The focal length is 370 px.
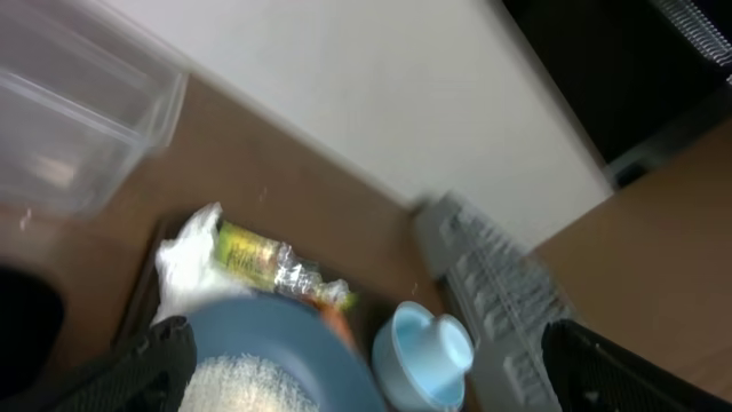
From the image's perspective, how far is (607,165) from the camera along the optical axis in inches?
37.85

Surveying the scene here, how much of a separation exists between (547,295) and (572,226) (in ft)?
1.018

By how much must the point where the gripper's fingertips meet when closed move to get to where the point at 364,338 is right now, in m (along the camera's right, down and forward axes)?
(-0.005, 0.117, 0.330)

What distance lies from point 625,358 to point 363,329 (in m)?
0.384

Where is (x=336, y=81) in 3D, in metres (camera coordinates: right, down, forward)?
(-0.053, -0.205, 0.609)

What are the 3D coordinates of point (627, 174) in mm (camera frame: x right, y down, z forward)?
(711, -89, 1014)

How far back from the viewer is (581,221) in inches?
41.96

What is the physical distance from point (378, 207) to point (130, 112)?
44.4cm

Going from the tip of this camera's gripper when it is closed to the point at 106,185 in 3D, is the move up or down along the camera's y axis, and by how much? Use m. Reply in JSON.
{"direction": "up", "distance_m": 0.049}

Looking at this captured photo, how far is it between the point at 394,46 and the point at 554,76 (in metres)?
0.398

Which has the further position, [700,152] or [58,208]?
[700,152]

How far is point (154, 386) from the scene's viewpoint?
84 millimetres

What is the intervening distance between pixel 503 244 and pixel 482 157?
0.731 ft

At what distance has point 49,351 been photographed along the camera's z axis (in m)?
0.206

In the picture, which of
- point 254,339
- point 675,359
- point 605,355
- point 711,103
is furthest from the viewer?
point 711,103

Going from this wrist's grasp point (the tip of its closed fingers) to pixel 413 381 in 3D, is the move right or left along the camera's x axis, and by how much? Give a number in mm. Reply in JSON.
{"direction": "right", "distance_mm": 44}

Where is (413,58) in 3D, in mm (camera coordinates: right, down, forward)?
(73, -246, 616)

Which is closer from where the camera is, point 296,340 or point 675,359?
point 296,340

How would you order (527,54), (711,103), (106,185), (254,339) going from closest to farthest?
(106,185), (254,339), (527,54), (711,103)

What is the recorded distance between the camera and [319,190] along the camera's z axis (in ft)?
1.889

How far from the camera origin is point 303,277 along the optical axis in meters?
0.394

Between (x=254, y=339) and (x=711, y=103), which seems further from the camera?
(x=711, y=103)

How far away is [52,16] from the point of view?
0.275 m

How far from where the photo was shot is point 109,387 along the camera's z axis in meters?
0.071

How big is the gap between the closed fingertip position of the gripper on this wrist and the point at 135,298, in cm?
23.8

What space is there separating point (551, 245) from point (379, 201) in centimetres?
65.1

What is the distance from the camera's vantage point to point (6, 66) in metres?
0.289
